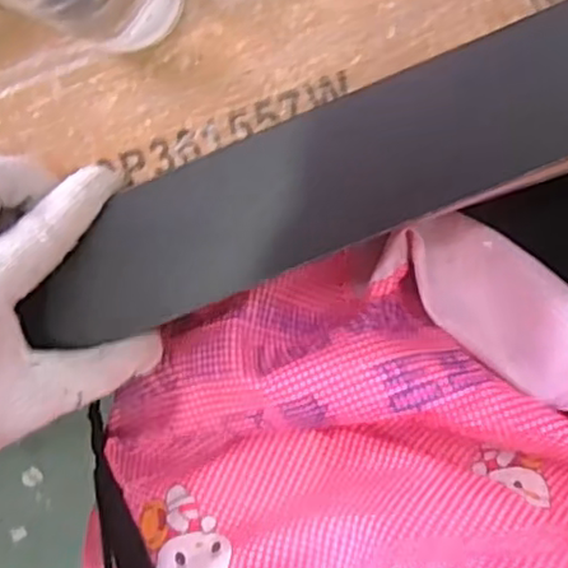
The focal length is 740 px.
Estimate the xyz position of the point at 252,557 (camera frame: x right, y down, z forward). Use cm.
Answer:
(-1.5, 12.4, 36.9)

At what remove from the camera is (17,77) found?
0.341 m

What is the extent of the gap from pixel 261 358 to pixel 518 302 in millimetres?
131

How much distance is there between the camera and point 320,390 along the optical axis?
361mm

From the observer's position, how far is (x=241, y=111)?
1.081 feet

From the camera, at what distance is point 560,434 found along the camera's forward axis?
35.2 cm

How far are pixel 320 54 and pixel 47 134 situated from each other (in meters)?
0.135

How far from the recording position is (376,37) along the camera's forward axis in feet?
1.038

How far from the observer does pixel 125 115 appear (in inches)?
13.35

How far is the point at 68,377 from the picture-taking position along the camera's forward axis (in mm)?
329

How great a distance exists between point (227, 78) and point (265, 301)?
11.6 cm

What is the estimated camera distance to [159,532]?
0.382 m

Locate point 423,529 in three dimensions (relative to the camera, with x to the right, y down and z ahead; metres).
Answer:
(0.060, 0.103, 0.340)

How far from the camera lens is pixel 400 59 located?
0.317 m

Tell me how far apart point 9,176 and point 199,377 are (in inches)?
5.33

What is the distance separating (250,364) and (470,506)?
0.117 m

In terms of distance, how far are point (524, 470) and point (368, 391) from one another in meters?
0.097

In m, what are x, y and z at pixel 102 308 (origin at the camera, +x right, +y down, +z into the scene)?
(-0.081, 0.010, 0.334)
